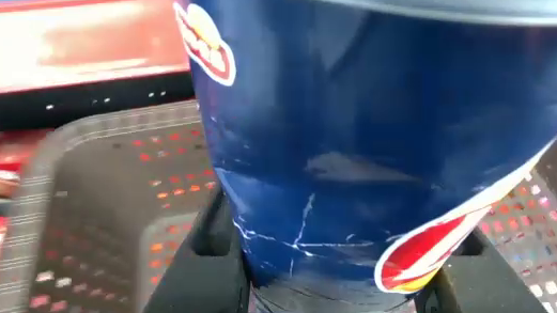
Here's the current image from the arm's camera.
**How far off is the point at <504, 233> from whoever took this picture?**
9.0in

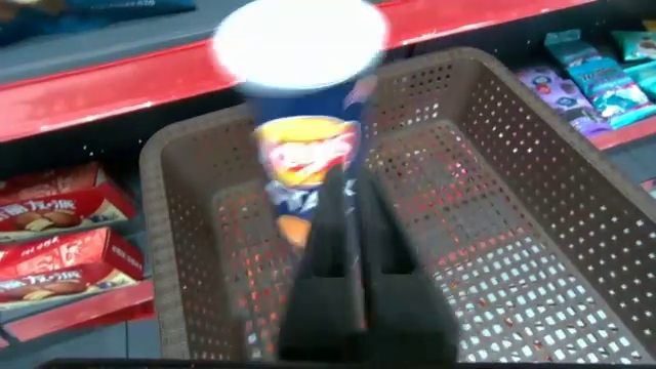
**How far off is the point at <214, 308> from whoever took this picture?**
10.3in

